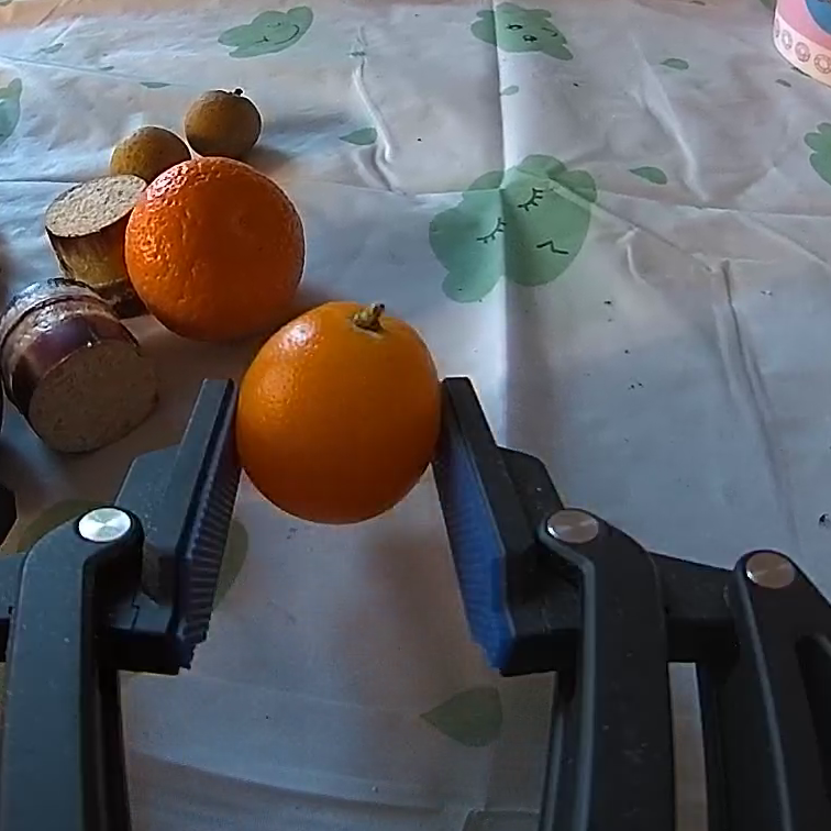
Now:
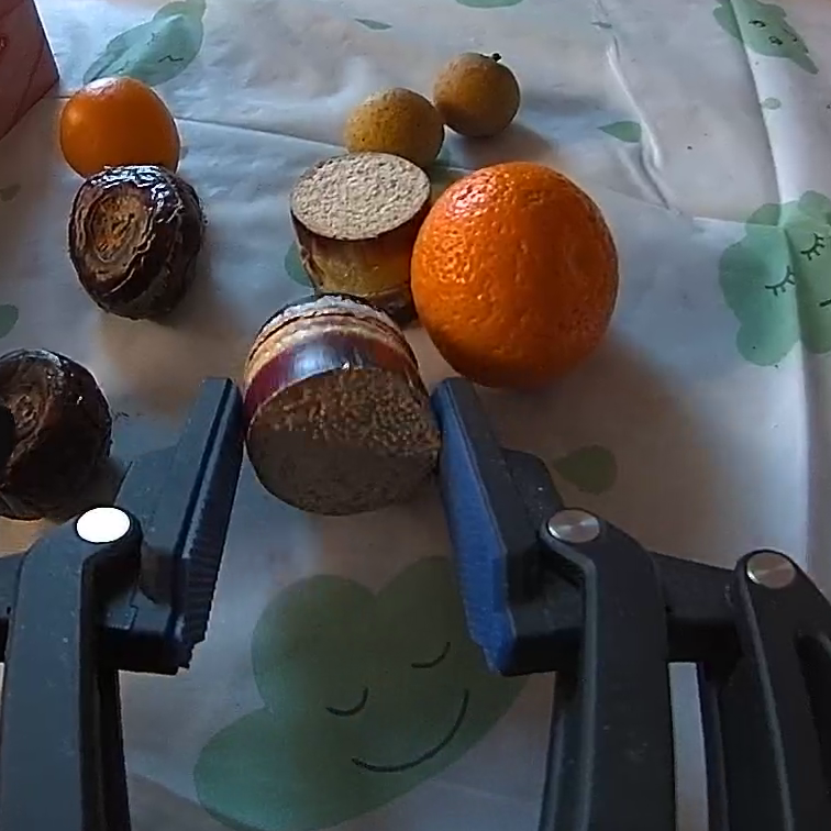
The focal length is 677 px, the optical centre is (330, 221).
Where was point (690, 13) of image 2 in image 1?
[449, 30]
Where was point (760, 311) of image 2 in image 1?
[468, 258]
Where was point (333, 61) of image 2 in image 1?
[118, 118]
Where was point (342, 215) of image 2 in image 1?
[78, 220]
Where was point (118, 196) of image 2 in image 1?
out of view
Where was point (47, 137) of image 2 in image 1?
out of view
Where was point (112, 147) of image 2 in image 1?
out of view
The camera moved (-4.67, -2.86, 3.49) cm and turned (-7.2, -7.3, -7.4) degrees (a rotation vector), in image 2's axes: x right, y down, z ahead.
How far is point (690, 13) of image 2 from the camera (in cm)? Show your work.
Match in image 1: (449, 30)
Lens distortion: too large to triangulate
Depth by eye ≈ 25.0 cm
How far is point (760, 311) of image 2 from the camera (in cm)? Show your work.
Match in image 1: (468, 258)
Lens distortion: too large to triangulate
Depth by eye ≈ 14.3 cm
